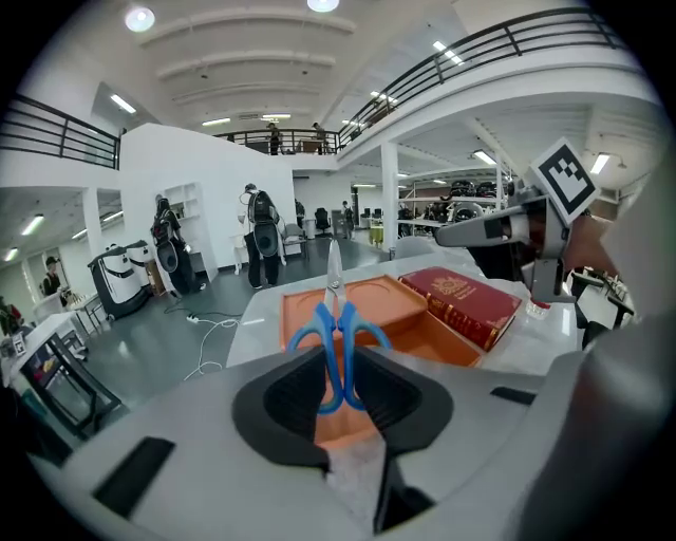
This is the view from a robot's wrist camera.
Which is closer to the camera if you compare the point at 258,379 and the container near 372,308?
(A) the point at 258,379
(B) the container near 372,308
Answer:
(A)
Which is closer to the camera if you compare the point at 265,393 and the point at 457,169?
(A) the point at 457,169
(B) the point at 265,393
Answer:
(B)
Which is closer to the camera if you compare the point at 209,312 and the point at 314,380?
(A) the point at 314,380
(B) the point at 209,312
Answer:
(A)
Which is closer to the camera if you compare the point at 359,350 and the point at 386,394?
(A) the point at 359,350
(B) the point at 386,394
Answer:
(B)
how far apart the point at 258,379 and the point at 265,393
Use cm. No need to be exact.
Answer:
1 centimetre
So how far is the point at 386,394 from the container near 372,308?
(A) 29 centimetres
(B) 41 centimetres
(C) 20 centimetres
Answer:
(C)
